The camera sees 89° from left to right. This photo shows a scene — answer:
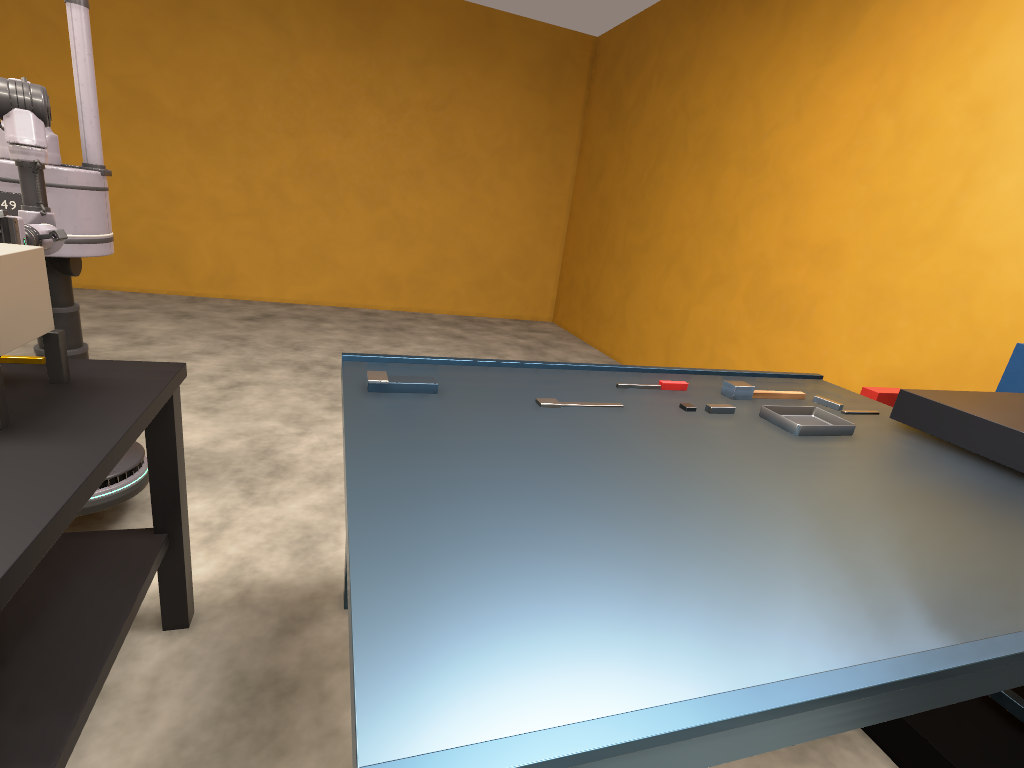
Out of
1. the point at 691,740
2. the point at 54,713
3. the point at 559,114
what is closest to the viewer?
the point at 691,740

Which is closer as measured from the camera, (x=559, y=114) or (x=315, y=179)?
(x=315, y=179)

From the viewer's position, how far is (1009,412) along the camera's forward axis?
1.545m

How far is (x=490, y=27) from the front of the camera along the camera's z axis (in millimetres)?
5742

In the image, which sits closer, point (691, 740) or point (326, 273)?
point (691, 740)

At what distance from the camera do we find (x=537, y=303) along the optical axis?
699.2 cm

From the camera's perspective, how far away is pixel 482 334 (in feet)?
19.252

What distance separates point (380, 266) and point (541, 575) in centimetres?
595.7

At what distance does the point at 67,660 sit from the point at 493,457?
0.959m

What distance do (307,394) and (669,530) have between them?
3071 millimetres

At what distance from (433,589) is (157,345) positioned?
428.9 cm

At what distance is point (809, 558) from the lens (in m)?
0.875

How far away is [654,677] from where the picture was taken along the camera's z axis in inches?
23.49

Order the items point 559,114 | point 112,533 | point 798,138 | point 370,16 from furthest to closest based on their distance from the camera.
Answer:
point 559,114
point 370,16
point 798,138
point 112,533

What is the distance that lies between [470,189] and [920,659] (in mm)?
6275

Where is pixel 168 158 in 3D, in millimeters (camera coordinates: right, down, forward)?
(-3457, -2270, 5266)

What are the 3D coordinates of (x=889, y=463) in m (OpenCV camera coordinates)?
(0.973, 0.205, 1.349)

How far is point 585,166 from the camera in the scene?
6.314 m

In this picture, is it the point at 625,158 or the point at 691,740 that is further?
the point at 625,158

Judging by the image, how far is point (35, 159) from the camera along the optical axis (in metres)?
1.285

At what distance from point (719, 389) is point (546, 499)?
1104 millimetres

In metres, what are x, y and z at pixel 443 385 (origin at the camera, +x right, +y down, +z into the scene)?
(-0.191, 0.004, 1.461)

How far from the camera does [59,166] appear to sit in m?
1.586
